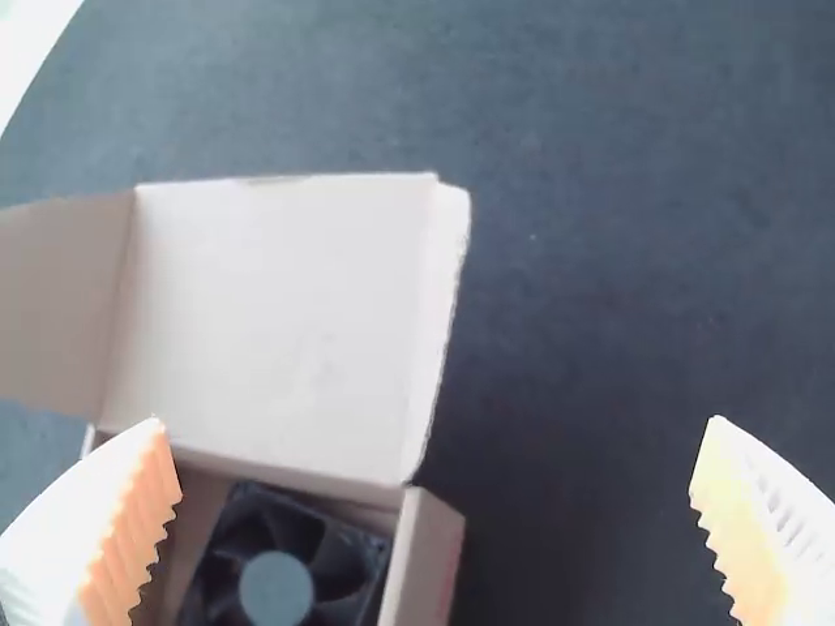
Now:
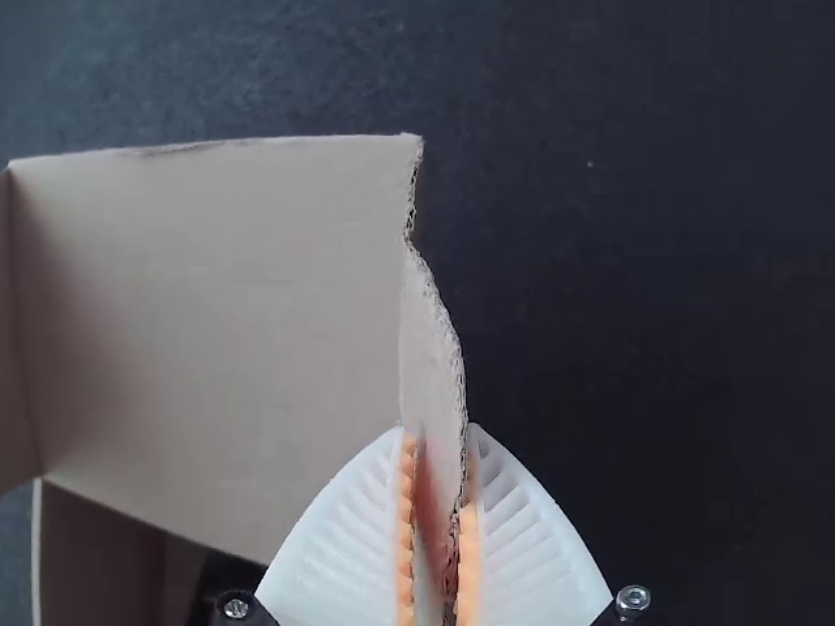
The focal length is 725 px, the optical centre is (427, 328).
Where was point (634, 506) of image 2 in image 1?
[567, 476]
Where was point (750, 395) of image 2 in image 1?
[654, 391]
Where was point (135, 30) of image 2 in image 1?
[173, 130]
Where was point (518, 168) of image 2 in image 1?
[478, 241]
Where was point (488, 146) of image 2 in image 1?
hidden
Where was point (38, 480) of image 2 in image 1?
[91, 427]
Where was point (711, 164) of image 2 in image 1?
[622, 233]
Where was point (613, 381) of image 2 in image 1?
[548, 385]
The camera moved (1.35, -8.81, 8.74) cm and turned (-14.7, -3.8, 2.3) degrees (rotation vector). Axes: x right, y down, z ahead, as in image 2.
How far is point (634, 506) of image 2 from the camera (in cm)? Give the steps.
In image 1: (567, 476)
Lens distortion: too large to triangulate
Estimated depth ≈ 26.0 cm
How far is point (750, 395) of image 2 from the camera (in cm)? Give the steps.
In image 1: (654, 391)
Lens distortion: too large to triangulate
Estimated depth ≈ 25.2 cm
